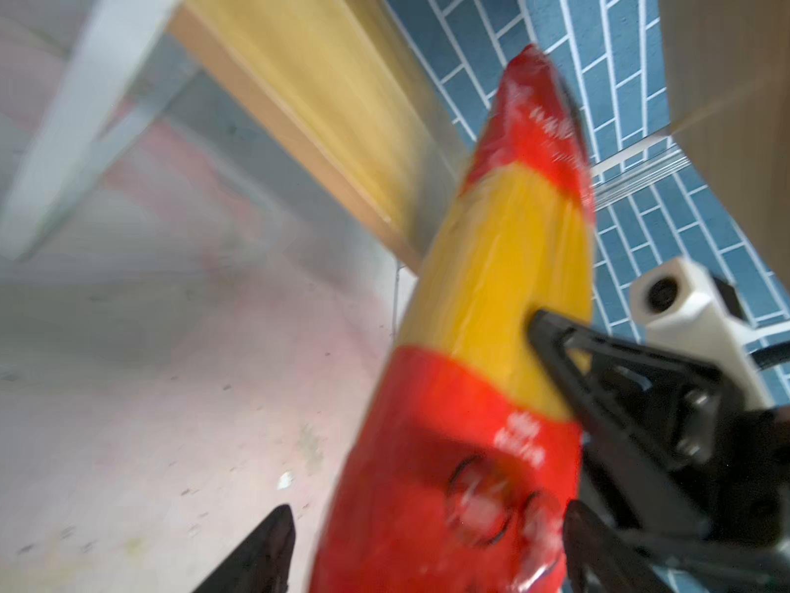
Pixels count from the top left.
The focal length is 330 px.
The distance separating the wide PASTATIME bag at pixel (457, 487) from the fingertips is 0.6in.
